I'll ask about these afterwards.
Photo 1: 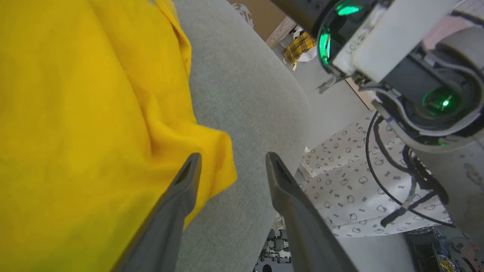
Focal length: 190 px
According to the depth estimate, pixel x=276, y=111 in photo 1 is 28.2 centimeters from the camera.
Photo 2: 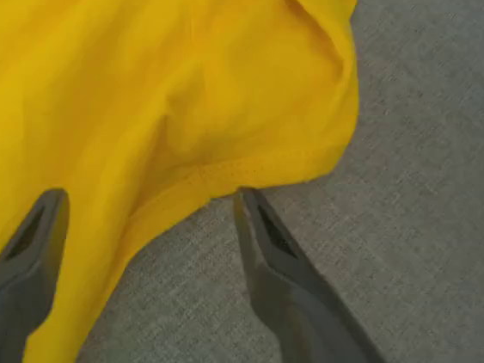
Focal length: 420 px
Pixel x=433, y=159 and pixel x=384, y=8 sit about 8.1 centimeters from each other.
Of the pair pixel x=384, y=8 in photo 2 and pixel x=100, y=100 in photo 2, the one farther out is pixel x=384, y=8 in photo 2.
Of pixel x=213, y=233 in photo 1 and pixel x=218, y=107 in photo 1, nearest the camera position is pixel x=213, y=233 in photo 1.
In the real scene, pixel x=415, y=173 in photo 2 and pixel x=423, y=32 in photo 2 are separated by 7.9 centimeters, point to point.
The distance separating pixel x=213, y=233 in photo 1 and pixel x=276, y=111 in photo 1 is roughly 18.7 centimeters.
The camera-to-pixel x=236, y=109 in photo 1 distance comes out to 23.0 centimeters.
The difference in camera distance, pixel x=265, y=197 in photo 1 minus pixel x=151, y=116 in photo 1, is 5.8 centimeters.
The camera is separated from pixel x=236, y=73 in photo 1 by 26.0 centimeters.
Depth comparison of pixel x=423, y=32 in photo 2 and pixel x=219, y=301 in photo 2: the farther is pixel x=423, y=32 in photo 2.
